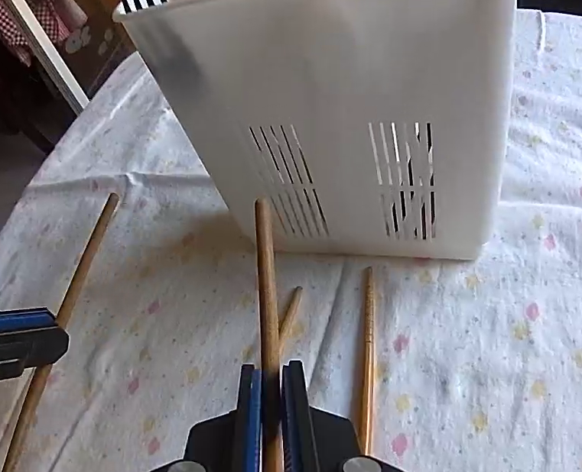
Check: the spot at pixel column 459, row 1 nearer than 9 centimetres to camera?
No
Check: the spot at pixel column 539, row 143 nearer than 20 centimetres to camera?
No
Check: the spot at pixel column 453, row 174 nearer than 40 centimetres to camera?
Yes
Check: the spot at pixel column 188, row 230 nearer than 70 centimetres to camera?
Yes
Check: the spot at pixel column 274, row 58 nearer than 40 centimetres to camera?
Yes
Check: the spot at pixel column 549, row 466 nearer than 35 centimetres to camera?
Yes
